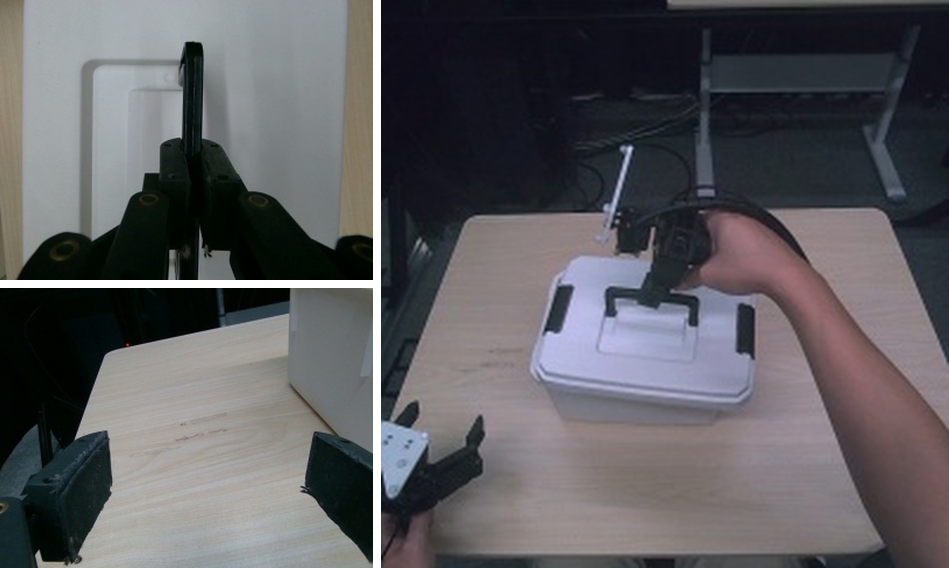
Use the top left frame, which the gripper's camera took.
- deeper object, the handle at pixel [192, 92] vs pixel [258, 124]: pixel [258, 124]
- farther object (pixel [320, 164] | pixel [354, 91]): pixel [354, 91]
- measured distance the handle at pixel [192, 92] to the recessed lid at pixel [266, 88]: 10 centimeters
- lens-to-recessed lid at pixel [266, 88] distance: 17 centimeters
